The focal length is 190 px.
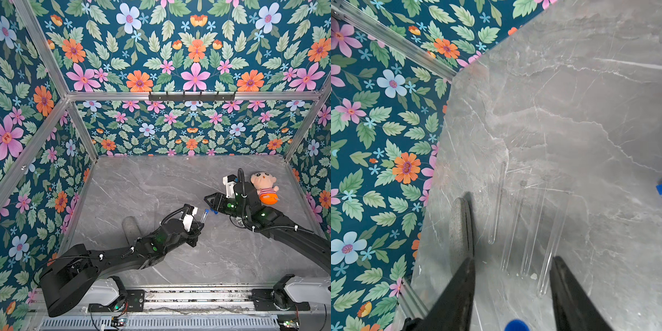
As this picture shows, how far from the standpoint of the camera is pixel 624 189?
0.744 ft

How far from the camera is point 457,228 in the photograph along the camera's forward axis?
42.6 cm

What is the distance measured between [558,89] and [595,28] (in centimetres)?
10.9

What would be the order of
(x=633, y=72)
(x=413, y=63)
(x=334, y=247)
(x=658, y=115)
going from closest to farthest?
1. (x=658, y=115)
2. (x=633, y=72)
3. (x=334, y=247)
4. (x=413, y=63)

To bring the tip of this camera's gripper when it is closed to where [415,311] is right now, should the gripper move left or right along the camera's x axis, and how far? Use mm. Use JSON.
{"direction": "left", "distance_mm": 234}

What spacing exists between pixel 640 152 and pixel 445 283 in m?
0.502

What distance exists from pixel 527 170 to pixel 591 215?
0.137 meters

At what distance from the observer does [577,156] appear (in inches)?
11.17

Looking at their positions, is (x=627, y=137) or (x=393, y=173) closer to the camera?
(x=627, y=137)

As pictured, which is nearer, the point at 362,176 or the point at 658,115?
the point at 658,115

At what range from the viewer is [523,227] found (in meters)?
0.334

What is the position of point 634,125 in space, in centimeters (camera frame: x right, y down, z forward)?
(18.2, -5.0, 23.2)

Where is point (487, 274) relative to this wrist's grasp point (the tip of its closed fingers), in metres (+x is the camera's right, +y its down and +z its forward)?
(-0.023, 0.155, 0.282)

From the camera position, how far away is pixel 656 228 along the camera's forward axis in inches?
7.76

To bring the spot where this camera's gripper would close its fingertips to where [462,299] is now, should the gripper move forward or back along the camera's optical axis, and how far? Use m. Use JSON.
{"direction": "back", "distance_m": 0.021}

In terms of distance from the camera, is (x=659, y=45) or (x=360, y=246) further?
(x=360, y=246)

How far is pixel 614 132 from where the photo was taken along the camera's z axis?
0.248m

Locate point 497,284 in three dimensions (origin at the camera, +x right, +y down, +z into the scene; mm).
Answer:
(3, 208, 353)

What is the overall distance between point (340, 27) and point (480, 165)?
582 mm

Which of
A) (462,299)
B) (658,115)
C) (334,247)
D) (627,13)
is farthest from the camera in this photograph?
(334,247)

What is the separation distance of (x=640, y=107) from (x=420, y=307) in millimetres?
669

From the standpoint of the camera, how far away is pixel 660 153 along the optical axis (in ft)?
0.677

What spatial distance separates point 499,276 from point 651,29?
17.27 inches

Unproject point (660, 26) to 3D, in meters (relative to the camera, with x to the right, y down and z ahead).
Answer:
(0.220, -0.174, 0.231)

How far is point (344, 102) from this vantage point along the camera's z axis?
0.586 m

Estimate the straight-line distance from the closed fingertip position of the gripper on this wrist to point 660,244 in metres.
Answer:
0.199

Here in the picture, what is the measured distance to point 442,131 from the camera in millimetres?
707
